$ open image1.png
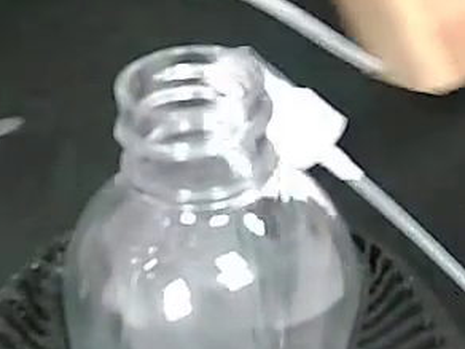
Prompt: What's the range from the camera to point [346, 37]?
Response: The depth of point [346, 37] is 241 mm.

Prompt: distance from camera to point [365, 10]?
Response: The estimated depth of point [365, 10] from the camera is 222 mm.

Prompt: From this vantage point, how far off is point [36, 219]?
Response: Looking through the camera, point [36, 219] is about 242 mm away.

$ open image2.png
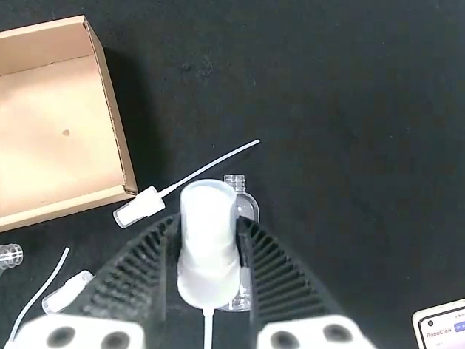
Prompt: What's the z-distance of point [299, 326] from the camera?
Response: Point [299, 326] lies at roughly 79 mm from the camera.

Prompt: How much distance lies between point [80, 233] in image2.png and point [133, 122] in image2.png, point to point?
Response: Taking depth into account, point [80, 233] in image2.png and point [133, 122] in image2.png are 111 mm apart.

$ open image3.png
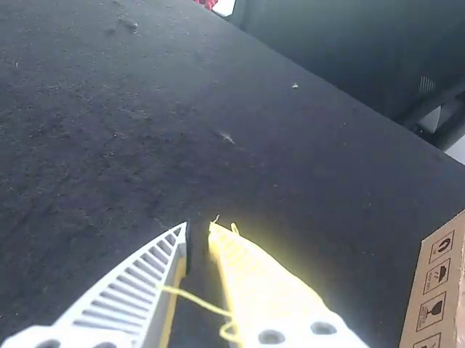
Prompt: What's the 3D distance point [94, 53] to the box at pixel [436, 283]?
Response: The actual distance between point [94, 53] and the box at pixel [436, 283] is close to 331 mm.

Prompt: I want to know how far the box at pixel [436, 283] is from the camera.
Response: The box at pixel [436, 283] lies at roughly 223 mm from the camera.

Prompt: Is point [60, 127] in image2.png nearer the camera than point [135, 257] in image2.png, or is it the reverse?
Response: From the camera's viewpoint, the closer of point [60, 127] in image2.png and point [135, 257] in image2.png is point [135, 257] in image2.png.

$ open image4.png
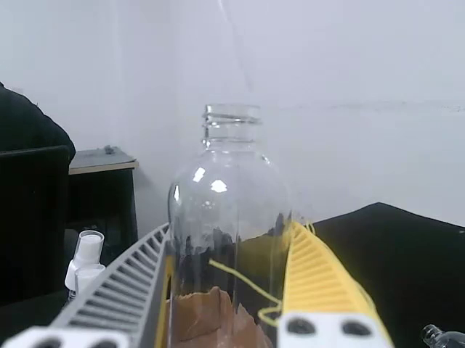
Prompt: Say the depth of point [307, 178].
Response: Seen from the camera, point [307, 178] lies at a depth of 868 mm.

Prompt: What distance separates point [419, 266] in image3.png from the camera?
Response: Point [419, 266] in image3.png has a depth from the camera of 261 mm.

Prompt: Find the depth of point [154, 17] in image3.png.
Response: Point [154, 17] in image3.png lies at roughly 376 mm from the camera.

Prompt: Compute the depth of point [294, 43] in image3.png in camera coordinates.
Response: Point [294, 43] in image3.png has a depth from the camera of 572 mm.

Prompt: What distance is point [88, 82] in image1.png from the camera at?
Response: From where the picture was taken, point [88, 82] in image1.png is about 233 mm away.

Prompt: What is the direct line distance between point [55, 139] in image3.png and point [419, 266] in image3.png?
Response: Point [55, 139] in image3.png and point [419, 266] in image3.png sit about 290 mm from each other.

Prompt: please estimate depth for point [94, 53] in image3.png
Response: The distance between the lens and point [94, 53] in image3.png is 305 mm.

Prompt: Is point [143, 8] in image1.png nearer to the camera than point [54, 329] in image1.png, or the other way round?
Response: Depth-wise, of point [54, 329] in image1.png and point [143, 8] in image1.png, the nearer is point [54, 329] in image1.png.

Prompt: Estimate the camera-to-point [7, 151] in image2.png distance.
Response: Point [7, 151] in image2.png is at a depth of 302 mm.

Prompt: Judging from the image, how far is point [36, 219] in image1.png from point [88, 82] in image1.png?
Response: distance from point [36, 219] in image1.png to point [88, 82] in image1.png is roughly 49 mm

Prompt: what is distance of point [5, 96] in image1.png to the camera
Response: Point [5, 96] in image1.png has a depth from the camera of 231 mm.

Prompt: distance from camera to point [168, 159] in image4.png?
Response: From where the picture was taken, point [168, 159] in image4.png is about 1498 mm away.

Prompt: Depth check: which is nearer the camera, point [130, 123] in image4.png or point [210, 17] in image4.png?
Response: From the camera's viewpoint, the closer of point [130, 123] in image4.png and point [210, 17] in image4.png is point [210, 17] in image4.png.

